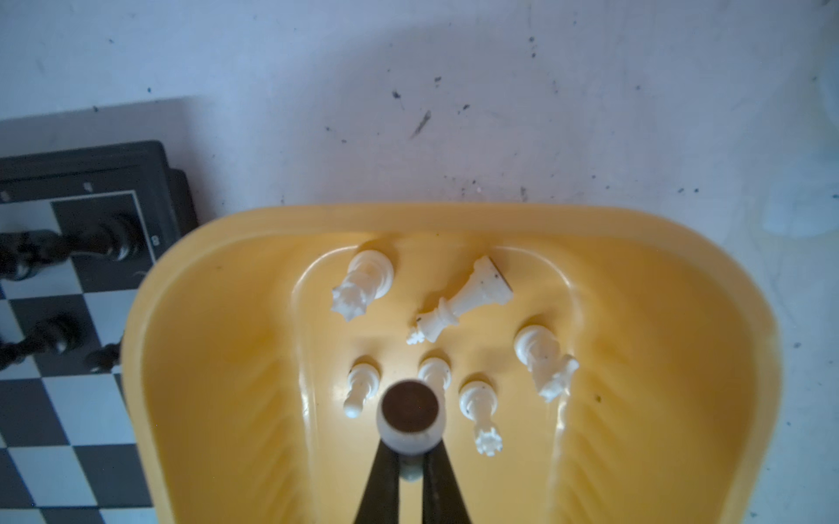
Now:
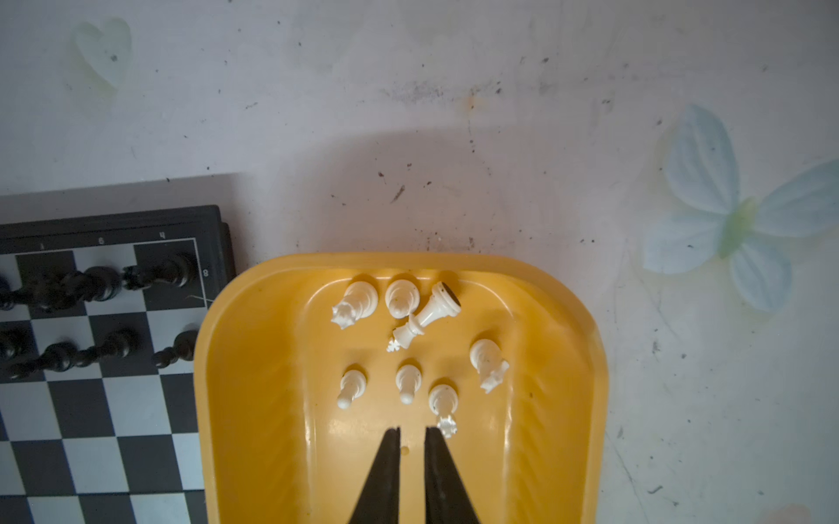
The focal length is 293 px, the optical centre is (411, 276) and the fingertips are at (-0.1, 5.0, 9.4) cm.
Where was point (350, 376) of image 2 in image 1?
[360, 372]
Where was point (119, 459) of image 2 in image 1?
[79, 470]
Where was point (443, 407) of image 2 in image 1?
[480, 411]
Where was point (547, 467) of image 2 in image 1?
[616, 483]
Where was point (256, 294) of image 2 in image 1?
[214, 274]
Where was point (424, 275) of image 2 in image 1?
[457, 242]
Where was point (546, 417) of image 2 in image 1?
[619, 426]
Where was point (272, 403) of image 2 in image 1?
[260, 407]
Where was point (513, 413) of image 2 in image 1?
[566, 415]
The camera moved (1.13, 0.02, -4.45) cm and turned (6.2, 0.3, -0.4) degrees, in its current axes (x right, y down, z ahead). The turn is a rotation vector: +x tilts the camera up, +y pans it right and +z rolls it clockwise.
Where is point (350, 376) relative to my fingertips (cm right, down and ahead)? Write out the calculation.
In image 1: (360, 372)
Lens distortion: small
Without the rotation = (360, 372) rotated by (-6.2, -0.3, 0.4) degrees = (355, 408)
Shift in y = 408 - 376 = 32 px
Pixels from centre = 408 - 276 = 132 px
Depth = (focal length * move down - pixels from centre * move ahead) / shift = (293 * 0.02 - 132 * (-4.45)) / 32 = (5.86 - (-587.4)) / 32 = 593.26 / 32 = 18.5 cm
Right of the camera: about -3.8 cm
Down from the camera: about 5.9 cm
Offset = (right, down, depth) - fingertips = (-3.8, 5.9, 18.5) - (-0.1, 5.0, 9.4) = (-3.7, 0.9, 9.1) cm
Would closing now pinch that exact spot? no
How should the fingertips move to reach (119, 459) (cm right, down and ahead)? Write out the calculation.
In image 1: (79, 470)
Lens distortion: small
Without the rotation = (79, 470) rotated by (-6.2, -0.3, 0.4) degrees = (46, 518)
Shift in x = 46 - 119 = -73 px
Pixels from centre = 46 - 411 = -365 px
Depth = (focal length * move right - pixels from centre * move ahead) / shift = (293 * 1.13 - (-365) * (-4.45)) / (-73) = (331.09 - 1624.25) / (-73) = -1293.16 / (-73) = 17.7 cm
Right of the camera: about -17.7 cm
Down from the camera: about 10.3 cm
Offset = (right, down, depth) - fingertips = (-17.7, 10.3, 17.7) - (-0.1, 5.0, 9.4) = (-17.6, 5.3, 8.3) cm
Would closing now pinch that exact spot? no
